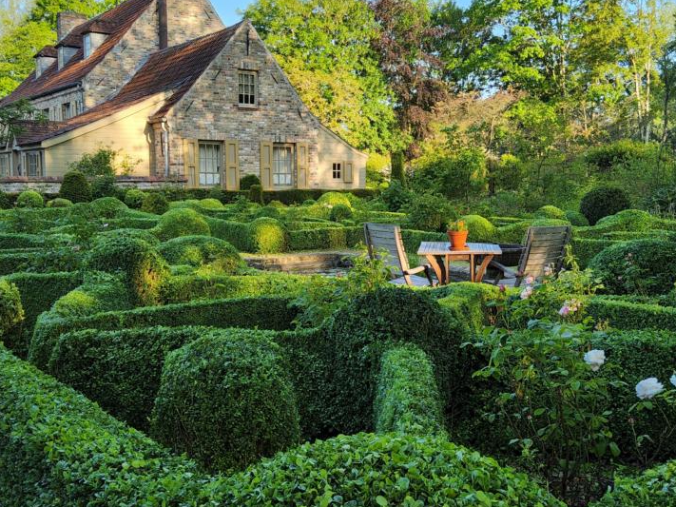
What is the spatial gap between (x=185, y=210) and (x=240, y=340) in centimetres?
968

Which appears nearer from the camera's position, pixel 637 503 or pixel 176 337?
pixel 637 503

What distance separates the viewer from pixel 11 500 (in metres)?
2.58

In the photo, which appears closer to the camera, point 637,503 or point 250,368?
point 637,503

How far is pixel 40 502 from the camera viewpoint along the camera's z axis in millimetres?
2396

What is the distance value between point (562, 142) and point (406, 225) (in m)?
18.7

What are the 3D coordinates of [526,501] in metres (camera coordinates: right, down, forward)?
(0.51, 0.68, 1.85)

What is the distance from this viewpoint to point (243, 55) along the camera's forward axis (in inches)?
1023

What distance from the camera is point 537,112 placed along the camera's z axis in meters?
35.7

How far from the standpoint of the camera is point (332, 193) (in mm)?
20442

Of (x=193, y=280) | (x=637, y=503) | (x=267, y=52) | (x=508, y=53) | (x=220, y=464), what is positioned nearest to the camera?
(x=637, y=503)

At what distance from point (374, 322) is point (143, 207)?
15941 millimetres

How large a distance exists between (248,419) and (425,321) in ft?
4.20

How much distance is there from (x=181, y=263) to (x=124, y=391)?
3678 mm

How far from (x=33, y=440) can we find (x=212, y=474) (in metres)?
0.76

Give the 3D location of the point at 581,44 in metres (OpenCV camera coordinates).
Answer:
(12.88, -11.07, 35.71)

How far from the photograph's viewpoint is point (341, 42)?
37083 mm

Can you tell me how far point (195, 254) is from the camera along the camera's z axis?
25.8 feet

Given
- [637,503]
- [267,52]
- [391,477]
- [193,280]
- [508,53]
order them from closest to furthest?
[391,477]
[637,503]
[193,280]
[267,52]
[508,53]

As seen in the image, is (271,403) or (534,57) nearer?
(271,403)

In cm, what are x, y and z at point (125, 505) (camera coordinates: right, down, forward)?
(-65, 77, 207)

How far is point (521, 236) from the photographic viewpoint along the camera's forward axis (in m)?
13.1

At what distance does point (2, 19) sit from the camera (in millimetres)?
47332
